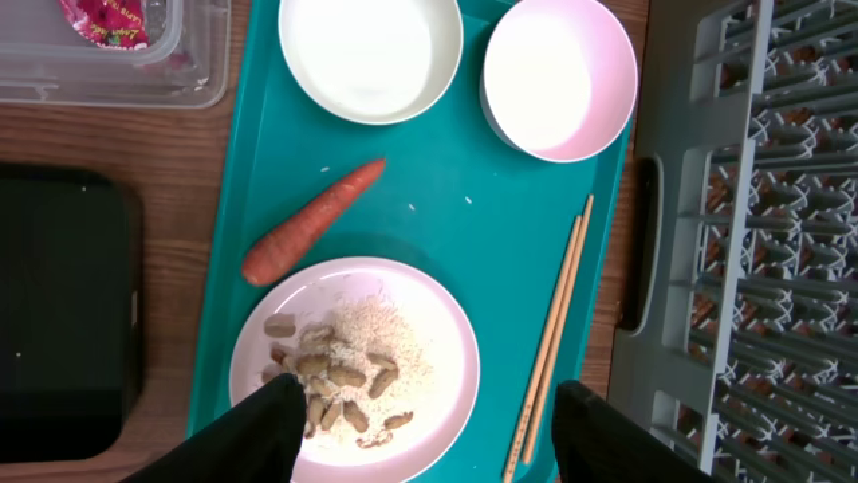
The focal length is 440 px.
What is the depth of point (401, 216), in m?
0.340
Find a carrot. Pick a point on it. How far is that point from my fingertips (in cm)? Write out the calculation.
Where the fingertips would meet: pixel (425, 396), depth ≈ 9.5 cm
Carrot: pixel (282, 248), depth ≈ 30.0 cm
Forward = object depth - fingertip depth = 30.0 - 9.5 = 20.5 cm
Right of the fingertips ≈ -10.1 cm
Down from the fingertips ≈ -2.9 cm
Total distance = sqrt(forward^2 + right^2 + down^2) = sqrt(20.5^2 + (-10.1)^2 + (-2.9)^2) = 23.0 cm
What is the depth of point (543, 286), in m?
0.371
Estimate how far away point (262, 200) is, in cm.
31.9
